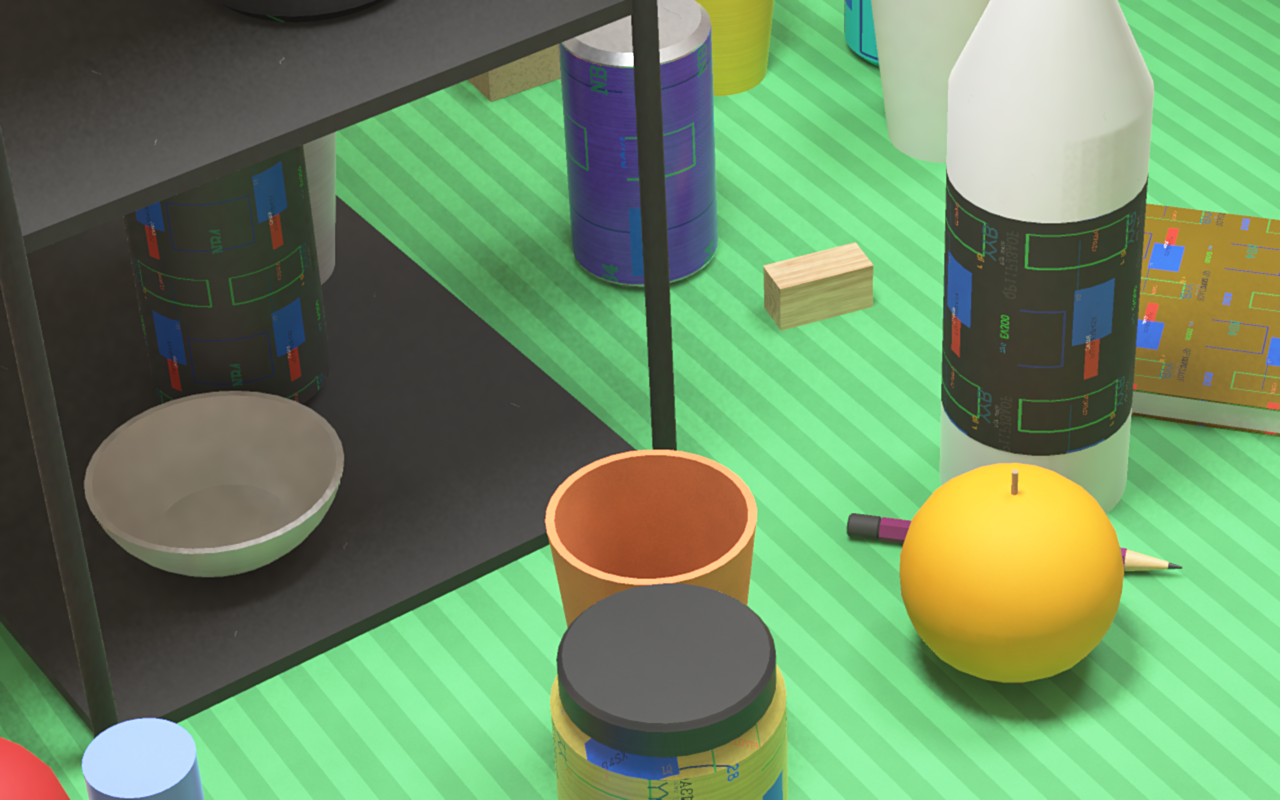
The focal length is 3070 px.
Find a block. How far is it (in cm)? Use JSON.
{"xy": [818, 286], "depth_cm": 133.4}
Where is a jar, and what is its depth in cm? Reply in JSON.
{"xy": [669, 700], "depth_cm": 97.9}
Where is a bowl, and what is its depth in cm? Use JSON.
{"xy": [215, 481], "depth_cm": 125.4}
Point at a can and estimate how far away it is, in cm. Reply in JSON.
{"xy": [614, 145], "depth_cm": 132.1}
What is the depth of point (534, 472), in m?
1.258
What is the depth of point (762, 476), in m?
1.261
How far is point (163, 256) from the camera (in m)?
1.235
